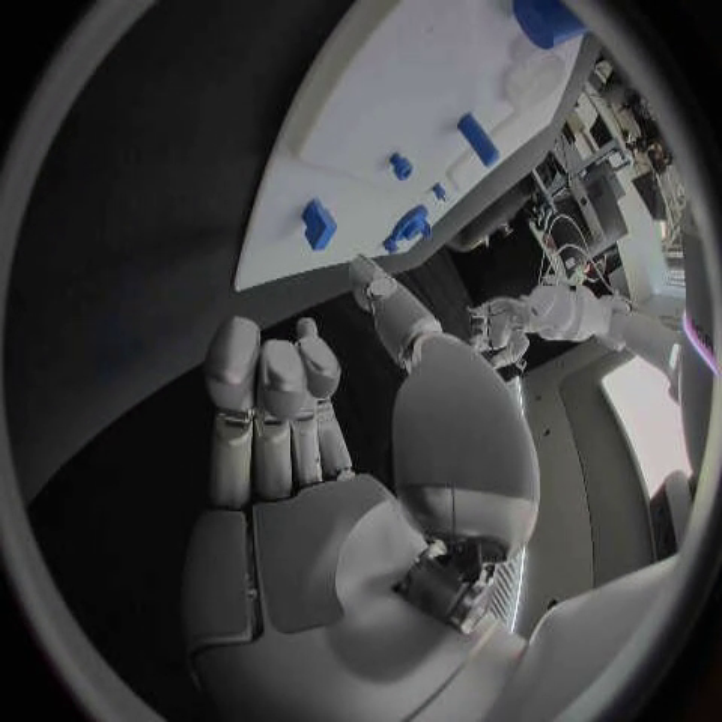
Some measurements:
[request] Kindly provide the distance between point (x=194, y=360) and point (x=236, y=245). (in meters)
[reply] approx. 0.144 metres
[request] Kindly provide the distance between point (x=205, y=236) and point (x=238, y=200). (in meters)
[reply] approx. 0.028 metres
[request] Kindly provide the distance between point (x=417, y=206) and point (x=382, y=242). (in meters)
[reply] approx. 0.071 metres
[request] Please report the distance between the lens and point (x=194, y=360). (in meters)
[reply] approx. 0.197 metres
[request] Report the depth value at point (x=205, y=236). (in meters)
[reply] approx. 0.097 metres
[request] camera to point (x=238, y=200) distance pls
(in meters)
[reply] approx. 0.096 metres
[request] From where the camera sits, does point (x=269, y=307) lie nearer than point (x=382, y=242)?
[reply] yes
